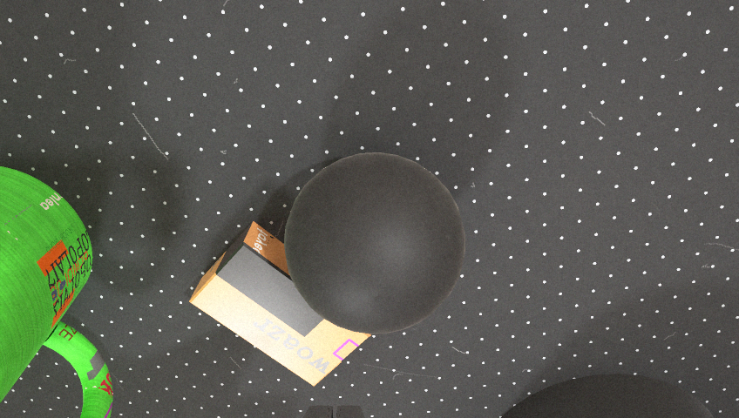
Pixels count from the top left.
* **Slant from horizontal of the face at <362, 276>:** 10°
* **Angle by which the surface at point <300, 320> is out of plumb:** 90°
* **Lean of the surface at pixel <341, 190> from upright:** 27°
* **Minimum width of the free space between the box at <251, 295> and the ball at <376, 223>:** 0.4 inches
